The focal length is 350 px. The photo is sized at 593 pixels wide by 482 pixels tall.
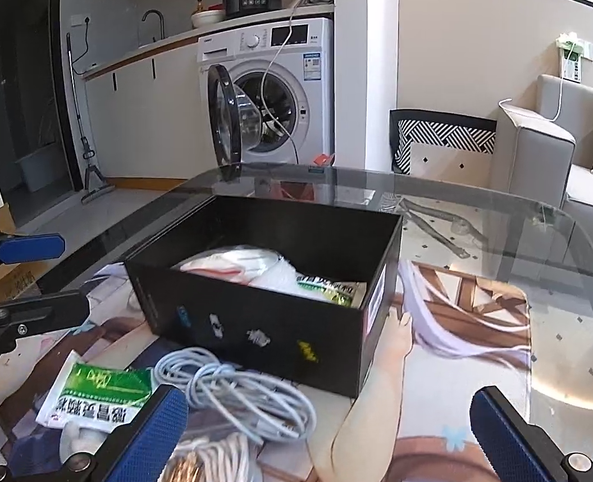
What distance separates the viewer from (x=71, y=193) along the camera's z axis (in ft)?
6.827

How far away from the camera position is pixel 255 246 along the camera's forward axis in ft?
1.059

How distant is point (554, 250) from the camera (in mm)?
369

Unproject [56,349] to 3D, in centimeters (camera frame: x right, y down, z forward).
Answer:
(-22.7, 8.9, 25.3)

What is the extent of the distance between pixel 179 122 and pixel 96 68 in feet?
2.916

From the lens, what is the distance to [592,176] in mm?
961

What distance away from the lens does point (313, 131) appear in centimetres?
130.7

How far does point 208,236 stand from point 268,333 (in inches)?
5.77

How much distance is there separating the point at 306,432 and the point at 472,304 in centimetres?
18.7

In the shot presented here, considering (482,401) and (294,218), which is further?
(294,218)

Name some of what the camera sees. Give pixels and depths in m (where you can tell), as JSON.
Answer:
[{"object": "printed mat", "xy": [425, 466], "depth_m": 0.148}, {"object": "box", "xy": [256, 320], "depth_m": 0.196}, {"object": "packet", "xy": [99, 393], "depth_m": 0.179}, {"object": "grey cable", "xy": [245, 393]}]

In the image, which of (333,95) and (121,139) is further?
(121,139)

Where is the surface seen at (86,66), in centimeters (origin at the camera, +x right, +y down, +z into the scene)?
(-146.5, -126.2, 184.0)

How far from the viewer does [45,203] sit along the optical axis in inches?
80.36

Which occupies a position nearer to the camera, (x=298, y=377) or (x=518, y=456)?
(x=518, y=456)

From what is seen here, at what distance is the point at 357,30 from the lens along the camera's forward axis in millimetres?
1074

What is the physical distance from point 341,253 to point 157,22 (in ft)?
8.369

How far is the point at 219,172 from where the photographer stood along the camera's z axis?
67.3 centimetres
